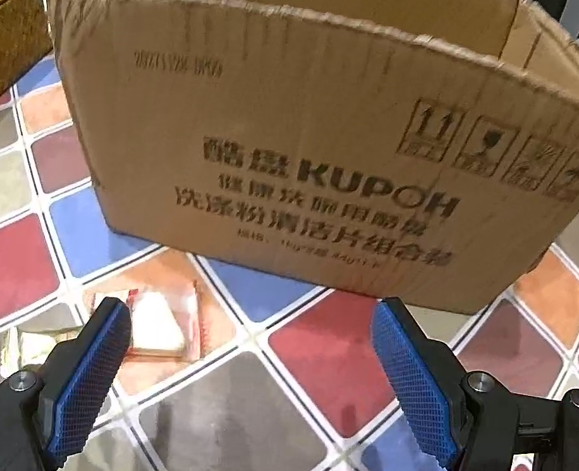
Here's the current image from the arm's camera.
| the cardboard box at (308, 138) z-depth | 13.3 centimeters. |
| depth reading for pixel (268, 279) | 21.9 centimeters. |
| camera range to pixel (112, 220) | 20.9 centimeters. |
| pixel (177, 243) distance to camera | 21.3 centimeters. |
| nearer of pixel (512, 21) and pixel (44, 9) | Pixel (512, 21). |
